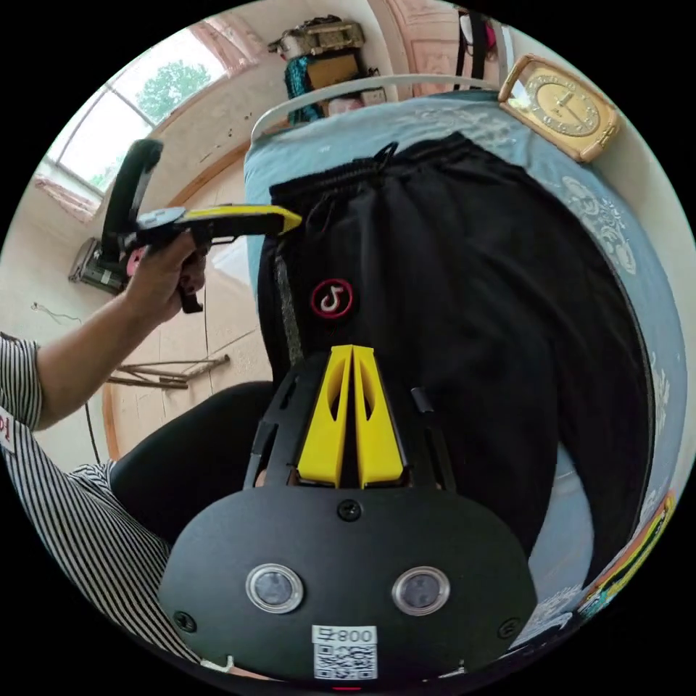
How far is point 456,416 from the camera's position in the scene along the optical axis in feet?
0.52

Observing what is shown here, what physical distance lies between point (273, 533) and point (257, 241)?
0.33 metres

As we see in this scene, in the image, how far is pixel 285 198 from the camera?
0.22m

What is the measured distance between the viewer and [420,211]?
188mm

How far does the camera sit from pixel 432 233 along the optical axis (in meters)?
0.18

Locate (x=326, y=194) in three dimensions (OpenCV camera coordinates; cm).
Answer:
(-3.2, -20.4, 21.1)

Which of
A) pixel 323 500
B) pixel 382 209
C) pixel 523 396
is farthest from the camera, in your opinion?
pixel 382 209

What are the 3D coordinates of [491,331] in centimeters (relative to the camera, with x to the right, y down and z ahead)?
(12.6, -2.2, 15.8)

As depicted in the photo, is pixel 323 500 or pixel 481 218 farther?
pixel 481 218

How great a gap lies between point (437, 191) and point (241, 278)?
3.652 ft

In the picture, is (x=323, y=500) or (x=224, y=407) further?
(x=224, y=407)

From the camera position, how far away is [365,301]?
18.8 cm

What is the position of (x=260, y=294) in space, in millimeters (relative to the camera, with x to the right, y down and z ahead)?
(-104, -70, 214)

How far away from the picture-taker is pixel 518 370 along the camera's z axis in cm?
14.6

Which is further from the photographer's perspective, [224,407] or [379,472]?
[224,407]

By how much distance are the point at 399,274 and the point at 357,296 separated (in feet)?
0.15

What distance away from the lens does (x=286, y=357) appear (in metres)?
0.20

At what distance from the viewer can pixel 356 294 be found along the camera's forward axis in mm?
194

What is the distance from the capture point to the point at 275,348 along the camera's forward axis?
0.655ft

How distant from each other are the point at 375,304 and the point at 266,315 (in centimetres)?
11.7

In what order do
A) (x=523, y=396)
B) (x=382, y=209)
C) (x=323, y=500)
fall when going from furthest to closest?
(x=382, y=209) → (x=523, y=396) → (x=323, y=500)

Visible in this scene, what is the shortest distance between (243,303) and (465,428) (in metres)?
1.10

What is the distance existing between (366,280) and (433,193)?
14.9 centimetres
